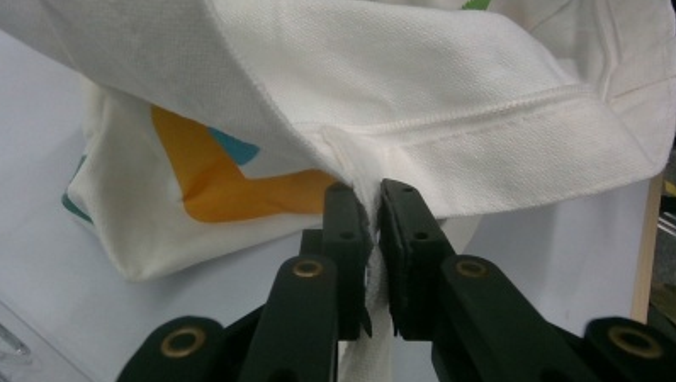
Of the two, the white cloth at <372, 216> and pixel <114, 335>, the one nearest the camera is the white cloth at <372, 216>.
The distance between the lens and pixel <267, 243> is 20.5 cm.
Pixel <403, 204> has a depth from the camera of 8.9 cm.
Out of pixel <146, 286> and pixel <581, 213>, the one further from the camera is pixel <581, 213>.
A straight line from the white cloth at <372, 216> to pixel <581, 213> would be 23.5 cm long.
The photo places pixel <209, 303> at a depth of 18.3 cm.
